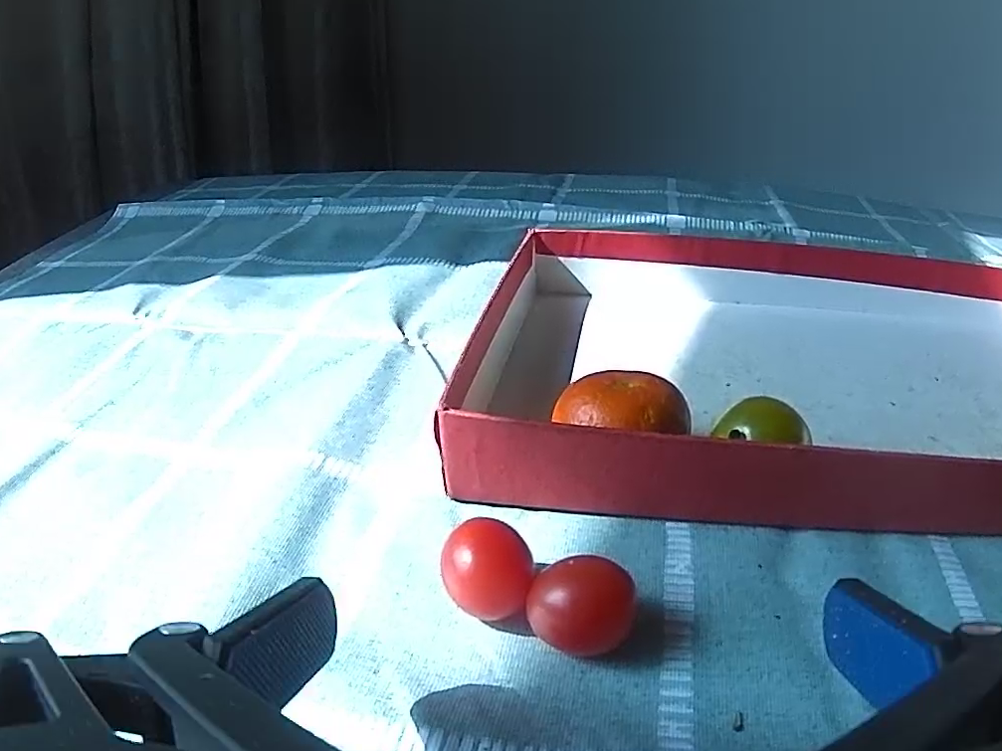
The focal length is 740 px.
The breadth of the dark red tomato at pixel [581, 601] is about 2.6cm.
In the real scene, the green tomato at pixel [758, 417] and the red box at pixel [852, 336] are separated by 15.6cm, point to point.
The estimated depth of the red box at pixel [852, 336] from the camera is 35.6cm.
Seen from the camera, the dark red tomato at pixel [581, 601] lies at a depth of 17.6cm.
